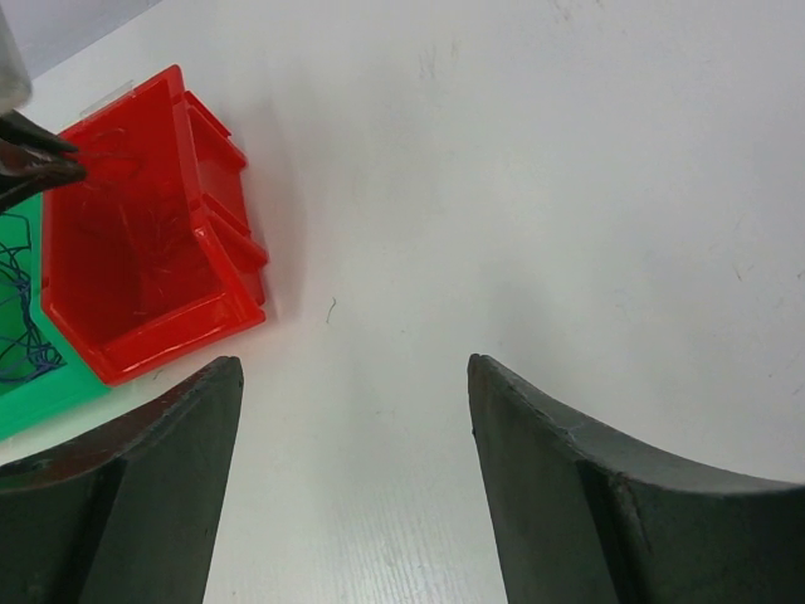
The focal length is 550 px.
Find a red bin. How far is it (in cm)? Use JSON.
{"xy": [154, 258], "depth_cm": 41.5}
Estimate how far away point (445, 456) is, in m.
0.281
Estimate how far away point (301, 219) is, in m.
0.373
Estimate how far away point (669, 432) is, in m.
0.245
